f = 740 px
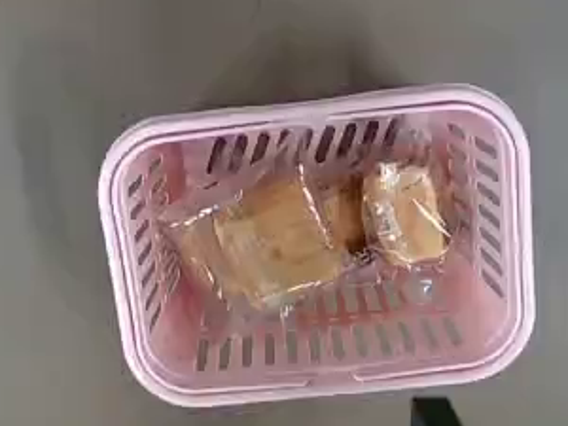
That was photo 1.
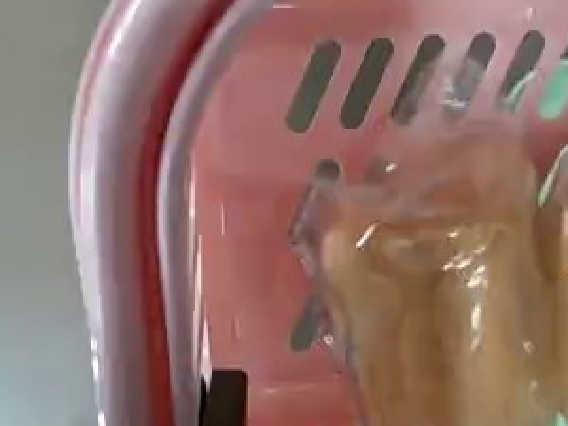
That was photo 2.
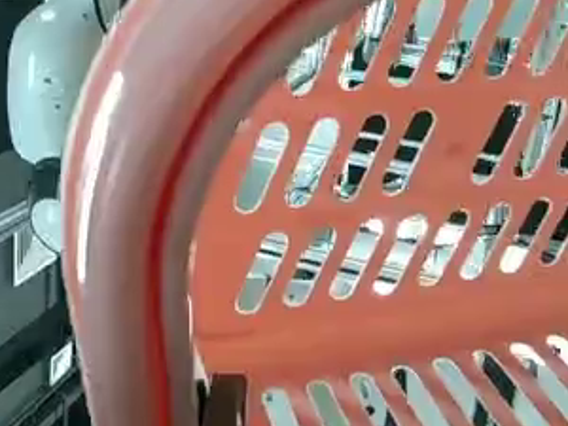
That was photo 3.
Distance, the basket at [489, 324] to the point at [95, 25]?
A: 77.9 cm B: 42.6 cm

A

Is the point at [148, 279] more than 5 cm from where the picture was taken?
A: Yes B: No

A

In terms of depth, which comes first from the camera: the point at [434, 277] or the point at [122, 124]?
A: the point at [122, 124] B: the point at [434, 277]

A

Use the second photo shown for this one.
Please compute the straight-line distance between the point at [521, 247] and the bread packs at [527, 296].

1.7 cm

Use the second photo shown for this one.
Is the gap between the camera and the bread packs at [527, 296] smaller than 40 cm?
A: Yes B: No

A

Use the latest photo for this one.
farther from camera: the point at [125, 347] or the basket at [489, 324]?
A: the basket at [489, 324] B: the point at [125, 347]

A

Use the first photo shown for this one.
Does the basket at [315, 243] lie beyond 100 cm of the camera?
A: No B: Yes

A

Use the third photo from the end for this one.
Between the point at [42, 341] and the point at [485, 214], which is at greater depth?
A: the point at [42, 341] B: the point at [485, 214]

A

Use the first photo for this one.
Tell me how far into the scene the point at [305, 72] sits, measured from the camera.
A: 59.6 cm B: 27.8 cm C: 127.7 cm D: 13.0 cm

A

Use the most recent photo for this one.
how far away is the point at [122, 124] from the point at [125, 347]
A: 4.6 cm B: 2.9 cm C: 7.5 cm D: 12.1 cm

B

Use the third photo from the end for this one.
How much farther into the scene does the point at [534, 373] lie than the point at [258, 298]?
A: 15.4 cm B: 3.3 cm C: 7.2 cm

A

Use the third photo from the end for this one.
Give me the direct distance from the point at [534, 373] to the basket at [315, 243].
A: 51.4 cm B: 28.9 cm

B

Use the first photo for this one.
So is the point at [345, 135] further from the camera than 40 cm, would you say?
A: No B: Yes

B

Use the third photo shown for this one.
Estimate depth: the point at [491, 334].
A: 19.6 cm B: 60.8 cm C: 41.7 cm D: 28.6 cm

D

